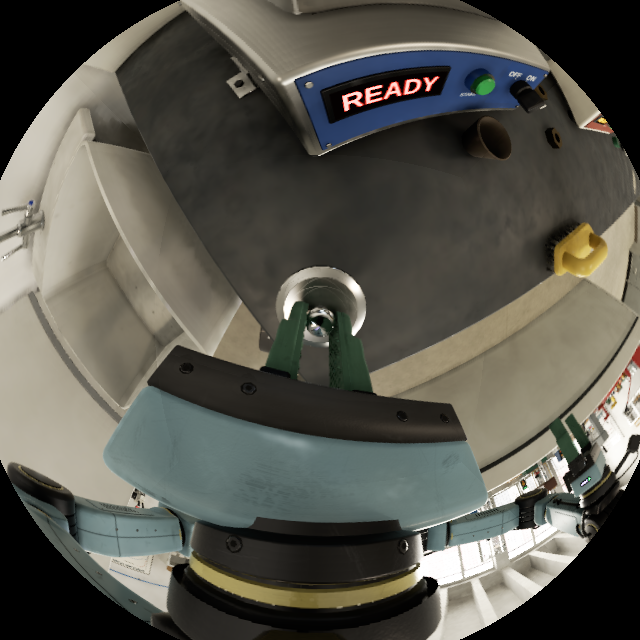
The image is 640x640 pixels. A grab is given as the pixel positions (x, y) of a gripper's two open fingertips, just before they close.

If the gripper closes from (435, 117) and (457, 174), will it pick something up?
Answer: No

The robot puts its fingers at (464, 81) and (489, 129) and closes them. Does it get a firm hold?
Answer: No

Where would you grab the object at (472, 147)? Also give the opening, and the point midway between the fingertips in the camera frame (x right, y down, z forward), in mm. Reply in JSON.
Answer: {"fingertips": [[462, 114], [490, 171]], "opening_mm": 69, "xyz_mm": [163, -183, 116]}

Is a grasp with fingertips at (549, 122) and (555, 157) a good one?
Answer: Yes

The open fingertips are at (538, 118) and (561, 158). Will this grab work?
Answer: Yes

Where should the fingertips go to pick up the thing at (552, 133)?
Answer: [[545, 121], [557, 155]]

